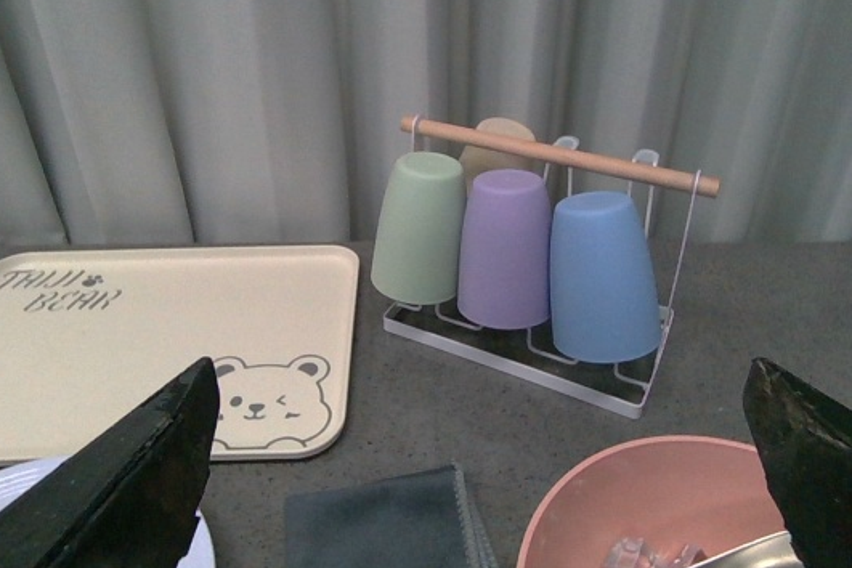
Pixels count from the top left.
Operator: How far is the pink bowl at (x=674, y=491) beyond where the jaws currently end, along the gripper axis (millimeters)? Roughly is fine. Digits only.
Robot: 155
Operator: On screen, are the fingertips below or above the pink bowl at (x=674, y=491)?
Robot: above
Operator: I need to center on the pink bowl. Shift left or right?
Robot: right
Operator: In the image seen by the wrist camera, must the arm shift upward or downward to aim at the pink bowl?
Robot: down
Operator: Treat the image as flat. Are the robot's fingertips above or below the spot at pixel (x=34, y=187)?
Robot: below
